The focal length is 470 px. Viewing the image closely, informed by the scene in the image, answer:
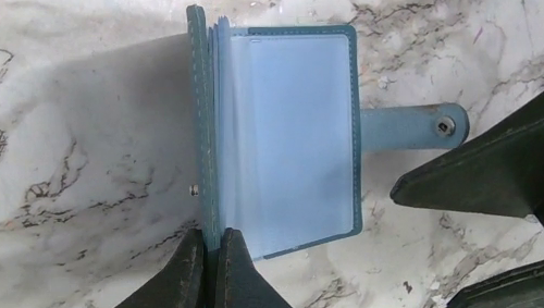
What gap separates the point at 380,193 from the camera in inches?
10.28

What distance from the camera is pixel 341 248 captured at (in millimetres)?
248

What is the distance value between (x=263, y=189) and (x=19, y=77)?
0.10 metres

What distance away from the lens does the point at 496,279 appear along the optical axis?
0.15 meters

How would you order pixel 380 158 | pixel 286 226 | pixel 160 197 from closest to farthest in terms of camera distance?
pixel 160 197 → pixel 286 226 → pixel 380 158

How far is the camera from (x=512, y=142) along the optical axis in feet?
0.61

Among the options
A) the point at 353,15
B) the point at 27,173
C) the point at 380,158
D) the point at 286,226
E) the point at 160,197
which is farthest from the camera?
the point at 380,158

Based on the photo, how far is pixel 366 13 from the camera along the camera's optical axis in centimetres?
24.1

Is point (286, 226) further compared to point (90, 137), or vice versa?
point (286, 226)

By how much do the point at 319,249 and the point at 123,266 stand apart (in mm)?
102

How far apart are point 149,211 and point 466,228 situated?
213mm

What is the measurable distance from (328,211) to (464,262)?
0.445 feet

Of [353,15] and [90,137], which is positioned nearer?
[90,137]

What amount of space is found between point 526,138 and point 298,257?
0.365ft

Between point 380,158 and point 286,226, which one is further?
point 380,158

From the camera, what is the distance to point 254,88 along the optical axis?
19.6 cm

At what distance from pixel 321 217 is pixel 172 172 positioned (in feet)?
0.25

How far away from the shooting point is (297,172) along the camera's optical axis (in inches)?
8.47

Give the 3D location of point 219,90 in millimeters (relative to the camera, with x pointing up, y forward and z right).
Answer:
(16, 119, -13)

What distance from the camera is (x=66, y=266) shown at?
0.557ft

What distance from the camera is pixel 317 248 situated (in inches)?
9.42

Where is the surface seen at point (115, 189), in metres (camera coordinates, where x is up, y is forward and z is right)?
(-0.014, 0.178, -0.061)

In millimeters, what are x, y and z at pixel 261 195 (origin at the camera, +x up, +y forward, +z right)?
(-18, 204, -5)
